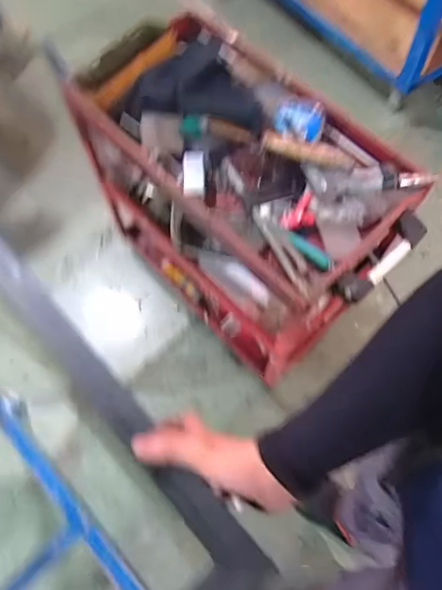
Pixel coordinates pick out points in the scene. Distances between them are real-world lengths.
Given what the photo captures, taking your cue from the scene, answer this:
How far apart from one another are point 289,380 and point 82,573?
2.446ft

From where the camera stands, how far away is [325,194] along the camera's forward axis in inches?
31.22

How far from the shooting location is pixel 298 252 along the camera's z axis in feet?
2.603

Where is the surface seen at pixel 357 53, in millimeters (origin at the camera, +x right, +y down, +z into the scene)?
(606, -1078, 1991)

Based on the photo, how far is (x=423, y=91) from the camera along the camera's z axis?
5.663 ft

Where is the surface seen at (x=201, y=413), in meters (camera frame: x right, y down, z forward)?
(-0.053, 0.330, 1.369)

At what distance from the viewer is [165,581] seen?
1.261 m

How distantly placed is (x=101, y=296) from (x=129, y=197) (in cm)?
36.2

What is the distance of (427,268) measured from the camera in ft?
5.211

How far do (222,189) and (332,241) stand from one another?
0.220 m

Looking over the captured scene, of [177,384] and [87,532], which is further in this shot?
[177,384]

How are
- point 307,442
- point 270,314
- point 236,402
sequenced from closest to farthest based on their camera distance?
point 307,442 < point 270,314 < point 236,402

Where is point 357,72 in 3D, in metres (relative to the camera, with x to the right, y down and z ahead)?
(0.623, -1.014, 2.043)

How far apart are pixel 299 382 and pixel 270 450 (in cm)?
111.9

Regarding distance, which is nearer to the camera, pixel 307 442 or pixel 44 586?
pixel 307 442

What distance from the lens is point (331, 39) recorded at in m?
1.952

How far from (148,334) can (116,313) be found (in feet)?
0.381

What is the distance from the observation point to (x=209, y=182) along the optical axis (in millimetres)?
917

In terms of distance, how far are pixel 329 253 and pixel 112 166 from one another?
0.616 meters

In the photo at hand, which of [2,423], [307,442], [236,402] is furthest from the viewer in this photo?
[236,402]

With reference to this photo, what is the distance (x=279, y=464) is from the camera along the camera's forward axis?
42.3 centimetres

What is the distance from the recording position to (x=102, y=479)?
53.64 inches

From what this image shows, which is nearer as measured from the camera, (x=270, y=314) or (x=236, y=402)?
(x=270, y=314)
